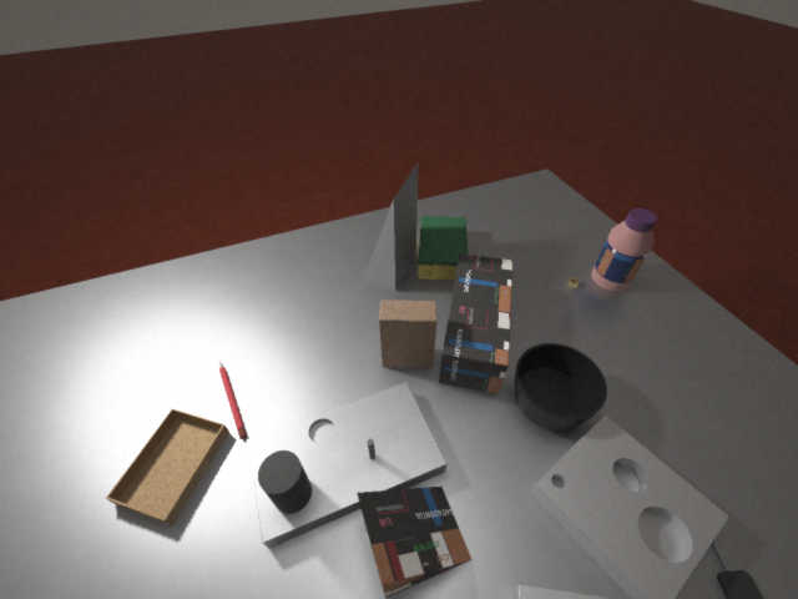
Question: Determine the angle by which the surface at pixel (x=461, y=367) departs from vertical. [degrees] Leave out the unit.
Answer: 0

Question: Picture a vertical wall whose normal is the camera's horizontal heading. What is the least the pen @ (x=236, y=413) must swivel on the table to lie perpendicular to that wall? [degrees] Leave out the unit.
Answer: 29

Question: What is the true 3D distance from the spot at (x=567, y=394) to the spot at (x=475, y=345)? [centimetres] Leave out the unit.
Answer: 11.6

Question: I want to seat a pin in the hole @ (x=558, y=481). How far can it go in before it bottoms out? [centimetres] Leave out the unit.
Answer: 1.2

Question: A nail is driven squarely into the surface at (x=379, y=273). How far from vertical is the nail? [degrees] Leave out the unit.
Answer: 90

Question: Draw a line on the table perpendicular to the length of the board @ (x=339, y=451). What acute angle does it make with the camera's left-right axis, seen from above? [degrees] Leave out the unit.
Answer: 68

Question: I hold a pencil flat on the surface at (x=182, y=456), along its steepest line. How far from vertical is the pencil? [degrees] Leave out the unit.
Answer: 90

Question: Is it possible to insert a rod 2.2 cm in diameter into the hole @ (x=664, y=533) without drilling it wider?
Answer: yes

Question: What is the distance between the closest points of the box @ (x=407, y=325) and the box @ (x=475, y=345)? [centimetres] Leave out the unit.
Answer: 0.9

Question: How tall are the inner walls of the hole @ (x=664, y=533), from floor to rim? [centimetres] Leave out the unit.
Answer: 1.2

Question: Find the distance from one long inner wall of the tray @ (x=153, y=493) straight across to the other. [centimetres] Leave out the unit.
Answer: 5.8

